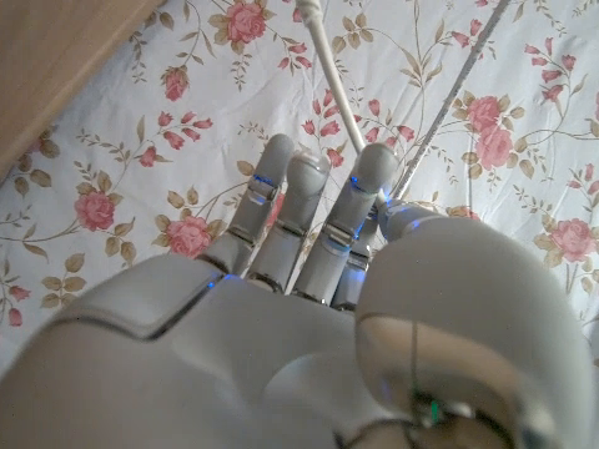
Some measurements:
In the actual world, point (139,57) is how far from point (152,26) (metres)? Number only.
0.045
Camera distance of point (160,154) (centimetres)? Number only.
38.0
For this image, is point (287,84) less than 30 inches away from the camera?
Yes.
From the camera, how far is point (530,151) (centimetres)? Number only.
38.2
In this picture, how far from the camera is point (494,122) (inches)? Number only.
15.3
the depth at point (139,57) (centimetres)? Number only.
39.5
